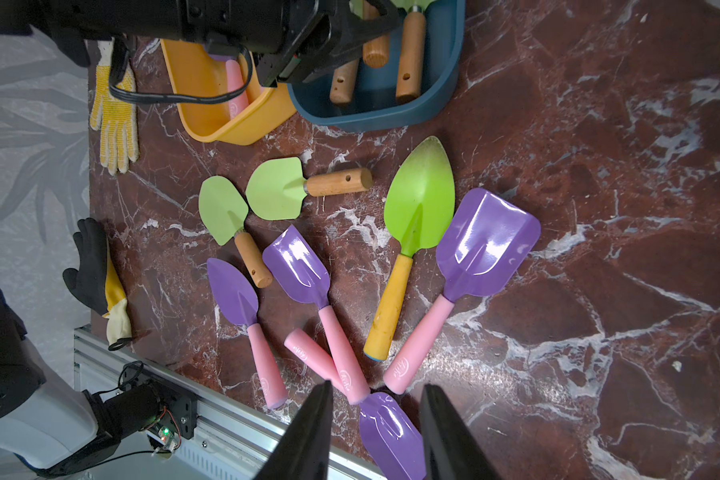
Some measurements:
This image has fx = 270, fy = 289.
As viewed from the wrist camera, by how much is the purple blade at pixel (391, 441) above or below the gripper's line? Roughly is fine. Spell it out. Answer: twenty-three centimetres down
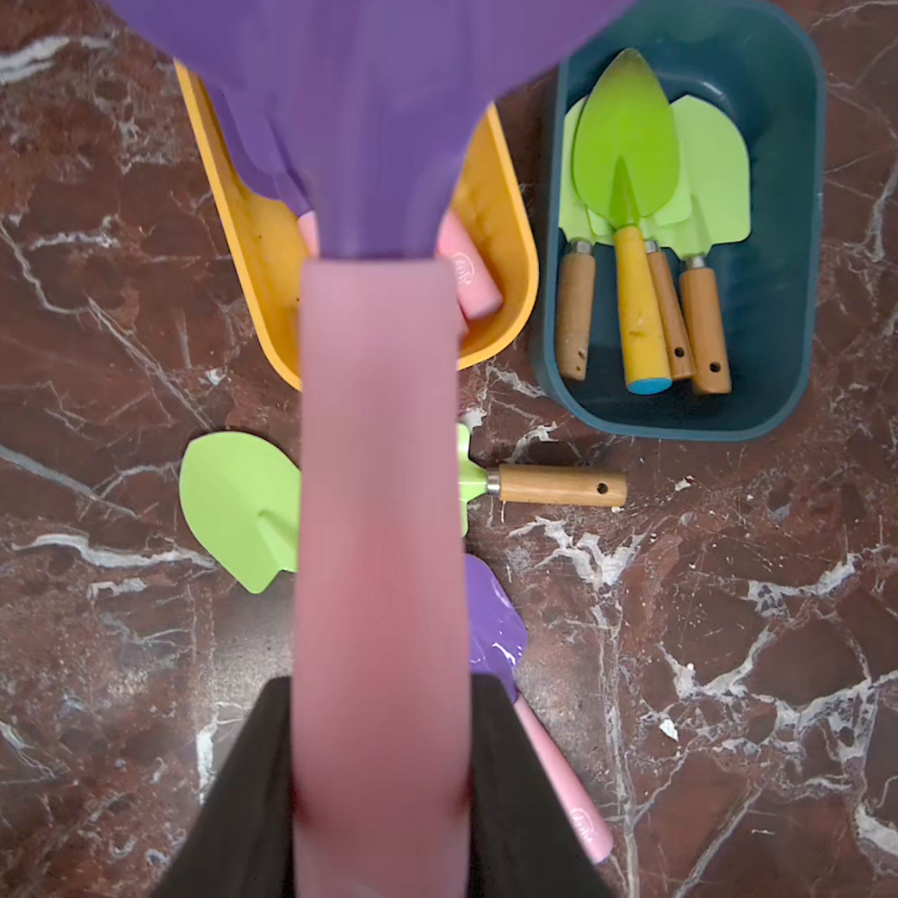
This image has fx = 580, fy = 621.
As viewed from the wrist camera, by how much is the purple shovel at pixel (380, 447) above or below the gripper's line? Roughly is fine. Spell it out. Answer: five centimetres up
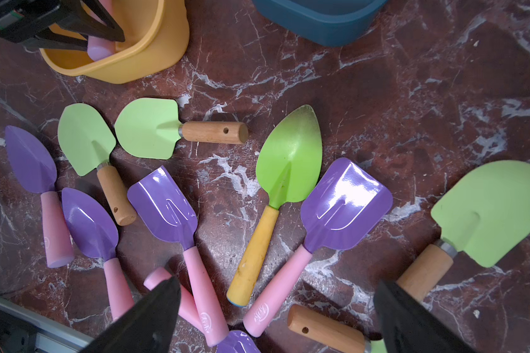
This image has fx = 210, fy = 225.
As viewed from the wrist camera, by how much is the dark teal tub at pixel (320, 18) above or below the gripper's line? Roughly is fine. Spell it out. Answer: eleven centimetres up
